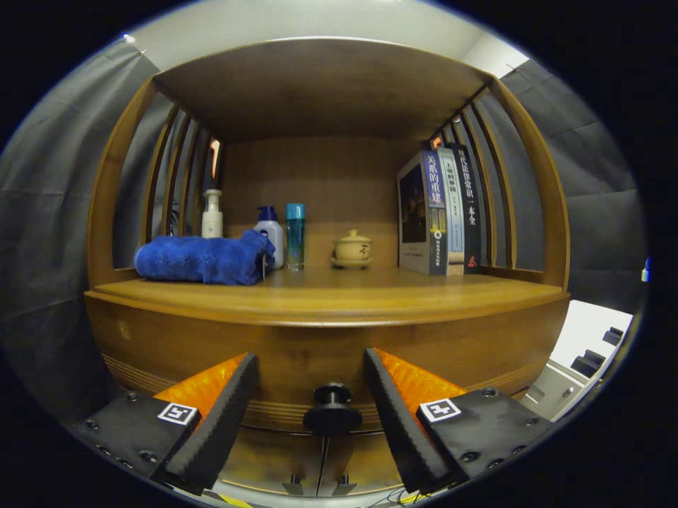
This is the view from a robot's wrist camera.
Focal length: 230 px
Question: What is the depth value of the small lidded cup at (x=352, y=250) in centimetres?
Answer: 45.3

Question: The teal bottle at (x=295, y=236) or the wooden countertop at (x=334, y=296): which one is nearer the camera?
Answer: wooden countertop

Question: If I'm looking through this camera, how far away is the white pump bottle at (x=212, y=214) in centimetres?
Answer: 42.5

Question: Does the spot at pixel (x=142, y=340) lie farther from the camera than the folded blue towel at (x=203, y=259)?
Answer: no

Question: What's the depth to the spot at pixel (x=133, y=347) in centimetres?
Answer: 13.8

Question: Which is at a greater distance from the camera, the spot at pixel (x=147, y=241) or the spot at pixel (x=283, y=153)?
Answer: spot at pixel (x=283, y=153)

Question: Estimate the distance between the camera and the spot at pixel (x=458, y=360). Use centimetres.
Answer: 15.9

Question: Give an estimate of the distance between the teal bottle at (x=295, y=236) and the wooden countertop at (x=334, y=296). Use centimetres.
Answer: 27.0

